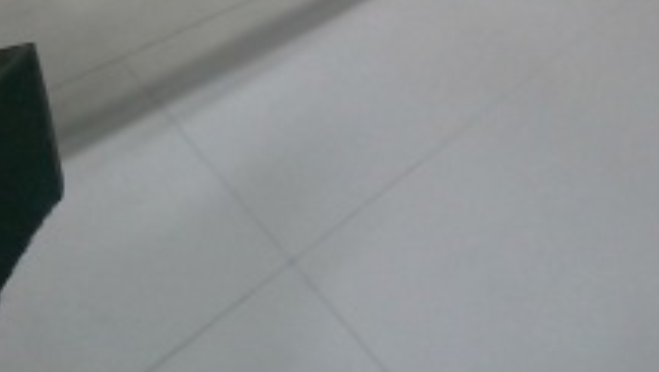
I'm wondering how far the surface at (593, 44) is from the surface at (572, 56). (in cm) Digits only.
1.7
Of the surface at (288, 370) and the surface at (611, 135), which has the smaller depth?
surface at (288, 370)
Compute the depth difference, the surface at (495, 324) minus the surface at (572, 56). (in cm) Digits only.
-7.5
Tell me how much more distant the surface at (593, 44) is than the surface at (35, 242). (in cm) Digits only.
10.8
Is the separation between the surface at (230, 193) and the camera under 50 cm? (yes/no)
Yes
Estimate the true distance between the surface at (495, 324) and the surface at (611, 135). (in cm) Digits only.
10.7
